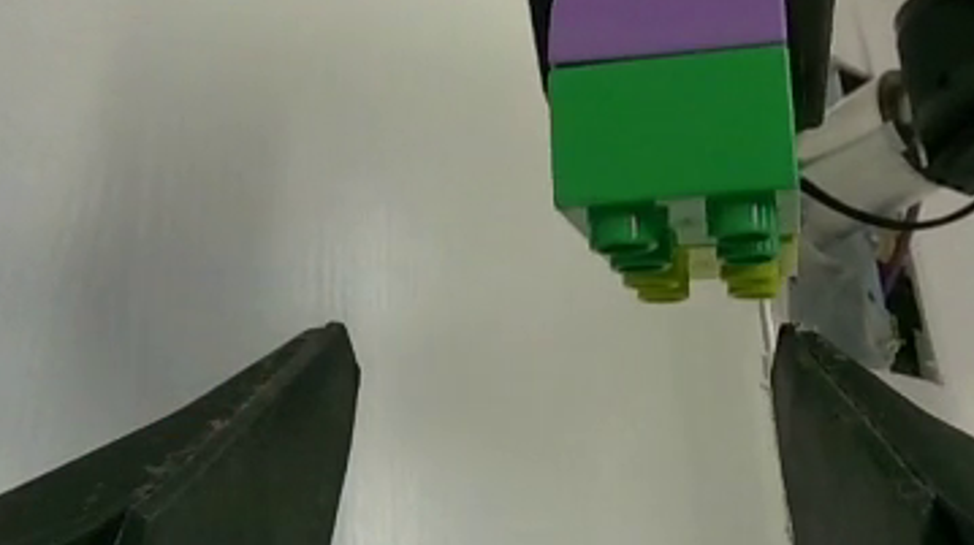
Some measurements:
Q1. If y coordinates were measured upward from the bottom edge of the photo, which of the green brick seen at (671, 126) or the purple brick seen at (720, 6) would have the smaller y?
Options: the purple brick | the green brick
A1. the green brick

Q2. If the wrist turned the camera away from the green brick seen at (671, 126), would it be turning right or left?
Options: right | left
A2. left

